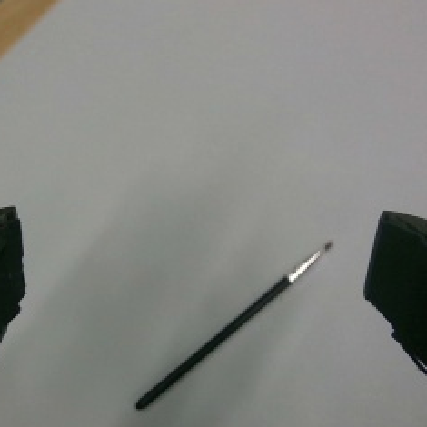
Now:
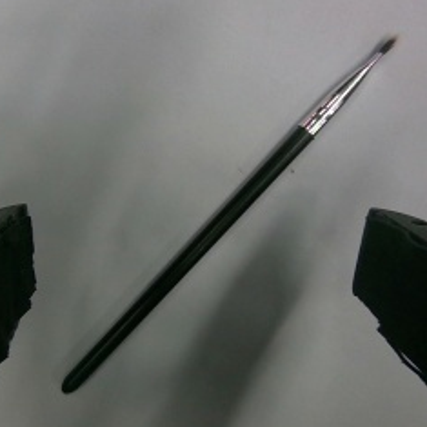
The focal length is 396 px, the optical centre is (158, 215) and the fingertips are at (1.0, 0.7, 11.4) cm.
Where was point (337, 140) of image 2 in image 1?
[304, 287]
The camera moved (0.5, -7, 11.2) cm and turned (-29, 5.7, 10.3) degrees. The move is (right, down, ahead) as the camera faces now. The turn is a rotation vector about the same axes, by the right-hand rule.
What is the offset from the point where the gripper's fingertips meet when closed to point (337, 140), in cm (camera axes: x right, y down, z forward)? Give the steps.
Same point in image 1: (304, 287)
Lens distortion: small
With the camera's turn undone = (304, 287) rotated by (29, -5.7, -10.3) degrees = (259, 58)
Shift in y = 58 - 140 = -82 px
Pixels from centre = 58 - 215 = -157 px
Depth = (focal length * move down - pixels from centre * move ahead) / shift = (396 * (-7) - (-157) * 11.2) / (-82) = (-2772 - (-1758.4)) / (-82) = -1013.6 / (-82) = 12.4 cm
Right of the camera = (x - centre x) * depth / focal length = (337 - 158) * 12.4 / 396 = 5.6 cm
Down from the camera = (y - centre y) * depth / focal length = (140 - 215) * 12.4 / 396 = -2.3 cm
Offset = (right, down, depth) - fingertips = (5.6, -2.3, 12.4) - (1.0, 0.7, 11.4) = (4.6, -3.0, 1.0) cm
Between the fingers? no
